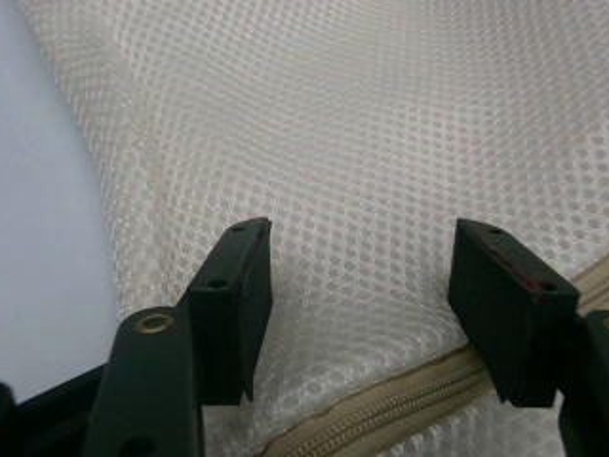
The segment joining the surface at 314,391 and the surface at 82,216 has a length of 9.0 cm.
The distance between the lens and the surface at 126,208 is 10.9 cm.
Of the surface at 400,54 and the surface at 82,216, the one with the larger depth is the surface at 400,54.
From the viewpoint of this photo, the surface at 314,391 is 8.1 cm away.
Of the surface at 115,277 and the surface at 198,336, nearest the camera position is the surface at 198,336.
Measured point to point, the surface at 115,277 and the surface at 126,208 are 1.8 cm apart.
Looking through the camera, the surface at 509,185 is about 11.5 cm away.
